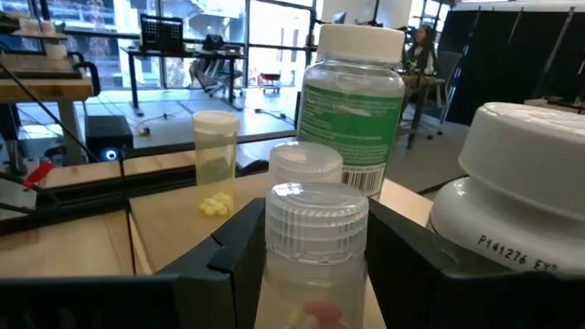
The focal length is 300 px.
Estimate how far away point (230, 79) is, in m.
4.42
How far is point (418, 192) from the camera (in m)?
2.32
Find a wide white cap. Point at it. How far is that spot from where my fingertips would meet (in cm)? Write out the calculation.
Where the fingertips would meet: pixel (319, 211), depth ≈ 10.9 cm
Wide white cap: pixel (305, 161), depth ≈ 13.8 cm
Ahead = object depth - fingertip depth = 13.8 - 10.9 = 2.9 cm
Right of the fingertips ≈ -0.4 cm
Down from the fingertips ≈ -1.9 cm
Distance = √(ahead² + right² + down²) = √(2.9² + (-0.4)² + (-1.9)²) = 3.5 cm
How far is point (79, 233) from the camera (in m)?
0.37
